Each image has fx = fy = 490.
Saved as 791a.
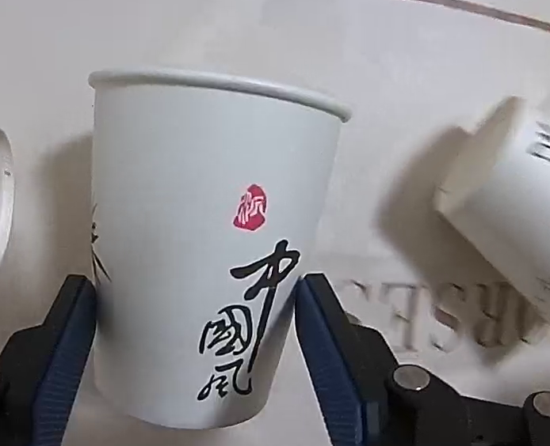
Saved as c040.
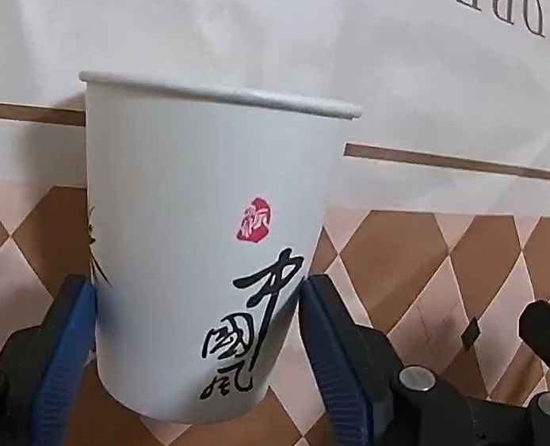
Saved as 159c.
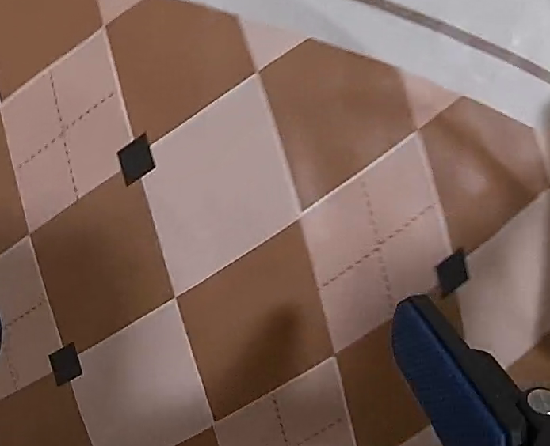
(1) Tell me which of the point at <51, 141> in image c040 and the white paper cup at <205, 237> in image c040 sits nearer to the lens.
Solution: The white paper cup at <205, 237> in image c040
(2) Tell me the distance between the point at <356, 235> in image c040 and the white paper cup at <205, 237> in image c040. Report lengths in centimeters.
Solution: 10.2 cm
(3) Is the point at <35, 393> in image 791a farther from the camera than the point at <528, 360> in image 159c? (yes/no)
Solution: No
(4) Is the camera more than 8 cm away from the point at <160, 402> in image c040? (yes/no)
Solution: Yes
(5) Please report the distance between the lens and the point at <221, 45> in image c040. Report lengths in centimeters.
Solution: 15.6 cm
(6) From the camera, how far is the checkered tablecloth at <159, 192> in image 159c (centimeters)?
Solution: 16.3 cm
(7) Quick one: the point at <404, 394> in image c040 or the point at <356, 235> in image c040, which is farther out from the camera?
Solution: The point at <356, 235> in image c040
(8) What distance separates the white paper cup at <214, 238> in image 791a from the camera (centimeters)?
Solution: 10.3 cm
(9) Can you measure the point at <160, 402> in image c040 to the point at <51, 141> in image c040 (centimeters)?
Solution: 8.7 cm
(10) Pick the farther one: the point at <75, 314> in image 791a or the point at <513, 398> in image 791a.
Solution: The point at <513, 398> in image 791a
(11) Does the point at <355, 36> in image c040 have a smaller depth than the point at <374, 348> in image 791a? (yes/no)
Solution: No
